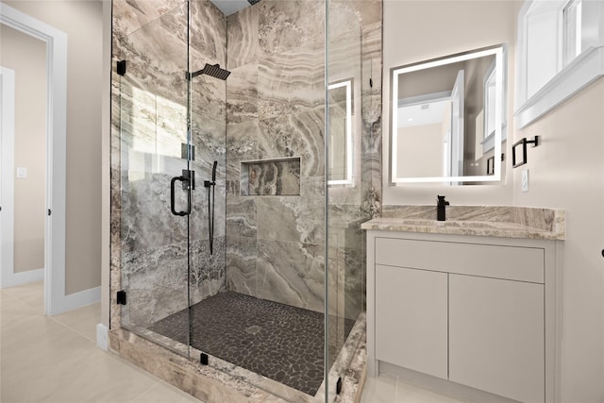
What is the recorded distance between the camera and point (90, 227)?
95.3 inches

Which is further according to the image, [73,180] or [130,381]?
[73,180]

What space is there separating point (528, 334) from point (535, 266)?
0.31 metres

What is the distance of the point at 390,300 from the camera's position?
1.43 m

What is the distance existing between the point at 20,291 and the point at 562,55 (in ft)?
16.0

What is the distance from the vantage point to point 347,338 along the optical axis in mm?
1524

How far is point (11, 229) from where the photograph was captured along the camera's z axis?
2920mm

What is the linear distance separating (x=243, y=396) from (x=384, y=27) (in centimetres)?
257

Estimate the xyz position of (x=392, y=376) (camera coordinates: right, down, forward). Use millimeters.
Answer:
(523, 1013, 1479)

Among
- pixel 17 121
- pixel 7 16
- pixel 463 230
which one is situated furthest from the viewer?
pixel 17 121

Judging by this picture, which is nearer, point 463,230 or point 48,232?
point 463,230

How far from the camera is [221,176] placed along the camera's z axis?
221cm

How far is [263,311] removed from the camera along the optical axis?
207cm

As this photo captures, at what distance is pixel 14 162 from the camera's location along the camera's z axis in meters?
2.96

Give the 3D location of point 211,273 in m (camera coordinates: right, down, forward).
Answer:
(-0.77, 0.61, 2.17)

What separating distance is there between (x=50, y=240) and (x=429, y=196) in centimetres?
309

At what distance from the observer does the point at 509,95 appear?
1.66 metres

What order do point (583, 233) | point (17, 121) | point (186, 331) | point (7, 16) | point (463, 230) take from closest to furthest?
1. point (583, 233)
2. point (463, 230)
3. point (186, 331)
4. point (7, 16)
5. point (17, 121)

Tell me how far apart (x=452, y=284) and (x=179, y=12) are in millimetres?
2456

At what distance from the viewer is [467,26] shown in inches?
69.1

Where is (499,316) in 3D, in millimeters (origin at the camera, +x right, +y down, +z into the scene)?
(936, 545, 1207)

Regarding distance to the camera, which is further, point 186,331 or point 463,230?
point 186,331

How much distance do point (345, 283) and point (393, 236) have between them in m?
0.38
